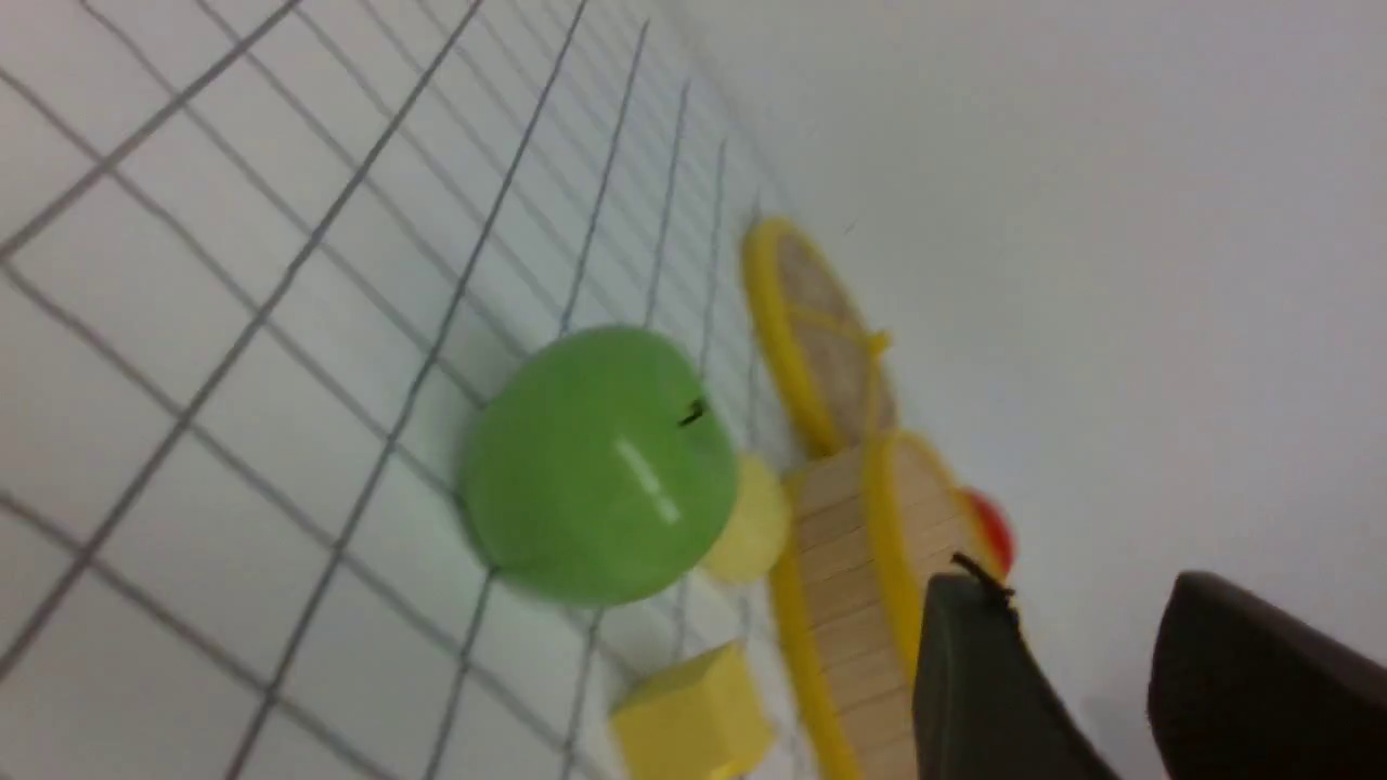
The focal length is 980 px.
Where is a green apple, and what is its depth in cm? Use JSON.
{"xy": [600, 465], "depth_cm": 25.6}
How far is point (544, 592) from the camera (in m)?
0.275
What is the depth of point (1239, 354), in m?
0.840
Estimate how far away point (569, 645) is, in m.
0.306
